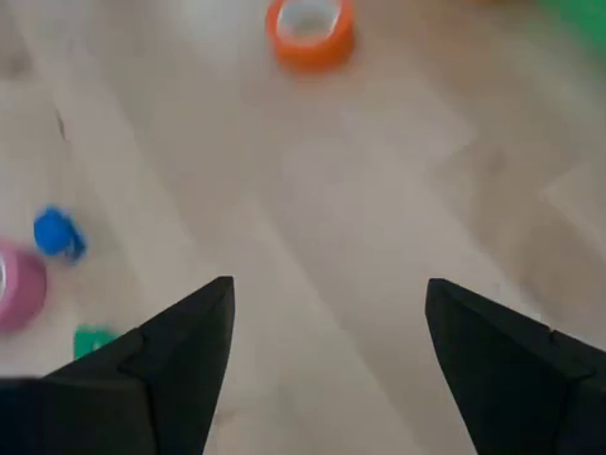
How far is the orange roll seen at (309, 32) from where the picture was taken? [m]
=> 0.292 m
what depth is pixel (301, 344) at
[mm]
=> 239 mm
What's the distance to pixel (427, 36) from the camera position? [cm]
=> 28.6 cm
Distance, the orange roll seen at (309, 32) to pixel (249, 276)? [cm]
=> 17.8 cm
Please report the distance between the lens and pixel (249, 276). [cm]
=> 25.7 cm
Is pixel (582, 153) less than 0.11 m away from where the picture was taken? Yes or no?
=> No
